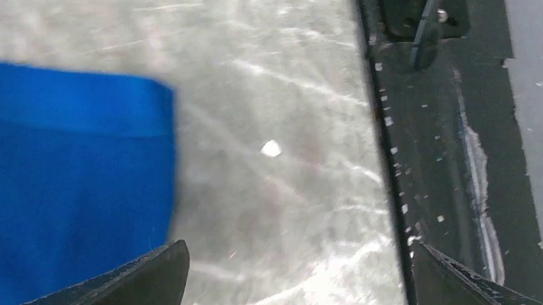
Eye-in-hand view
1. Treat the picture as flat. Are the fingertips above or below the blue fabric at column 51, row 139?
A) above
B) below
B
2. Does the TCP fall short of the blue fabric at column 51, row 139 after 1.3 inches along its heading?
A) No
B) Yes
B
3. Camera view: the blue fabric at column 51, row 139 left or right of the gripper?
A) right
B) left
B
